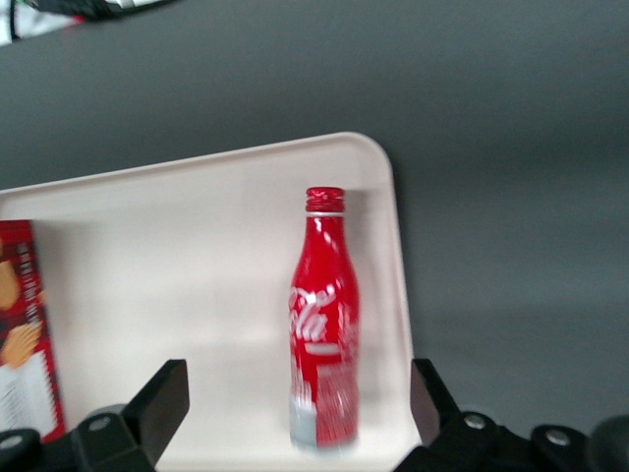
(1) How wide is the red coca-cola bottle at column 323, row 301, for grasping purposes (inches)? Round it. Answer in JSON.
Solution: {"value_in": 2}
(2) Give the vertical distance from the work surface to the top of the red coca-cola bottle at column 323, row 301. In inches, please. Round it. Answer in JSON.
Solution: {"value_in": 2}
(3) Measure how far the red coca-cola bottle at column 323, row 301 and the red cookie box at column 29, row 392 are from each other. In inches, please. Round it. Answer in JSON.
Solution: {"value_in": 11}
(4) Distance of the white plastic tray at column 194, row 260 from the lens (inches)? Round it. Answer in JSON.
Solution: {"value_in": 13}
